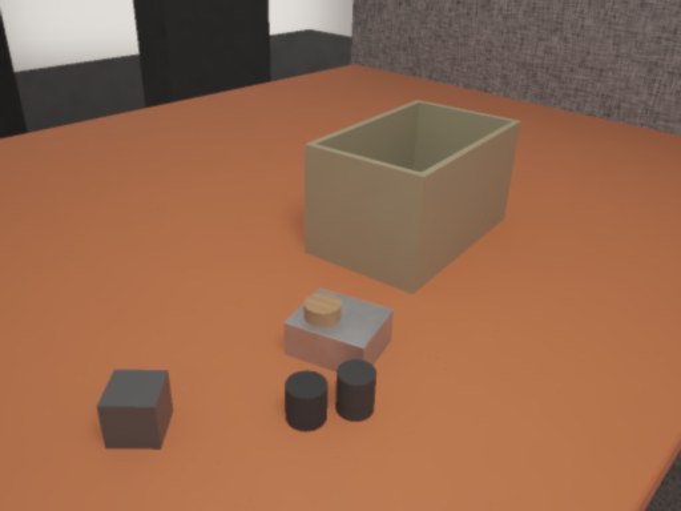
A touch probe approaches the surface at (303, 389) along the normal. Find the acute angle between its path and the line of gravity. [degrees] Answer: 0°
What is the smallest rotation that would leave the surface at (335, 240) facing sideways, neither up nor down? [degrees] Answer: 0°
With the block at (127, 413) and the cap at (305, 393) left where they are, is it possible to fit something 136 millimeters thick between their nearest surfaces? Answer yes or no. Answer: No
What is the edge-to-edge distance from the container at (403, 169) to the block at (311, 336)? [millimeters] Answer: 68 millimeters
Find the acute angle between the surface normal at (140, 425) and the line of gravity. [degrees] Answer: 90°
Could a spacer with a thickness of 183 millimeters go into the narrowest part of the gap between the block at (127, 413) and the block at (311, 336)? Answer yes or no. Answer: No
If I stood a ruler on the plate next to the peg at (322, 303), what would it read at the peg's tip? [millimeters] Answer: 11 millimeters
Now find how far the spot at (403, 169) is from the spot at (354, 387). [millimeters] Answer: 186 millimeters
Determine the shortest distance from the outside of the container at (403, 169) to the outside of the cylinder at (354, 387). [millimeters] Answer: 135 millimeters
